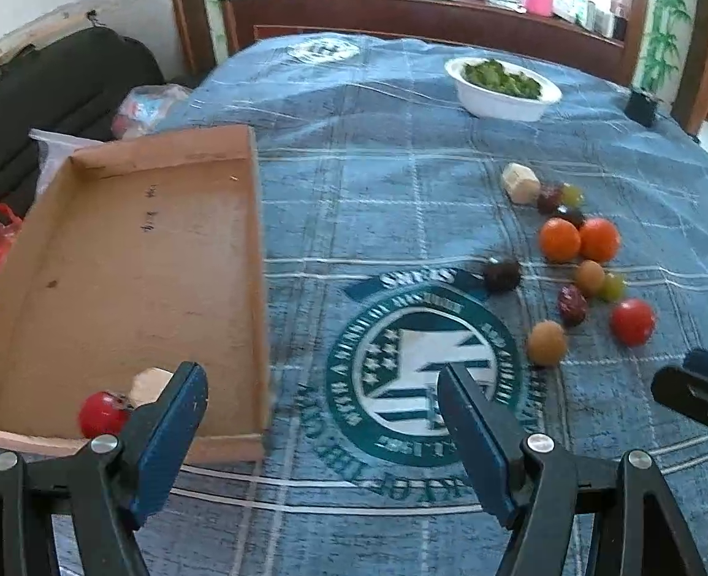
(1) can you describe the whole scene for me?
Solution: a table is covered with a blue denim-look cloth that has a round green and white emblem printed on it. a shallow cardboard box sits on the left with a couple of items in it, while a bunch of small round fruit-like things in red, orange, brown and green are scattered on the right. there's a white bowl of leafy greens at the back, and dark gripper jaws poke in along the bottom.
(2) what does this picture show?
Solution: a gripper's view of a cloth-covered table with a cardboard box, some small colourful fruit-like items and a bowl of greens.
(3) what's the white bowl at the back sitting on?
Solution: the blue denim-look cloth
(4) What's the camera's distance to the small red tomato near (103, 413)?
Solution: 15.1 cm
